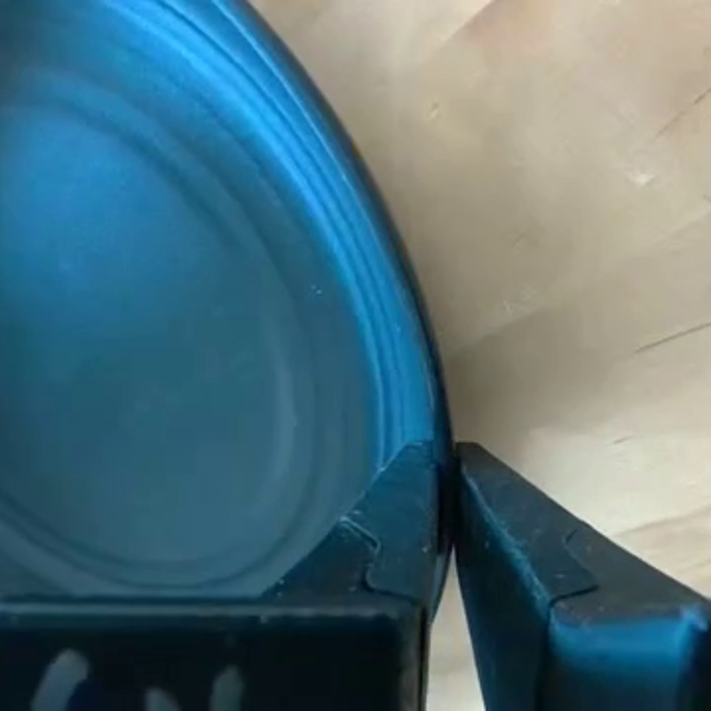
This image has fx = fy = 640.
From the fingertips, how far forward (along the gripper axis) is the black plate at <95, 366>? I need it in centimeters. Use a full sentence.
The gripper's remaining advance to be level with the black plate at <95, 366> is 3.9 cm.
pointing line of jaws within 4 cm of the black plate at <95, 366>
No
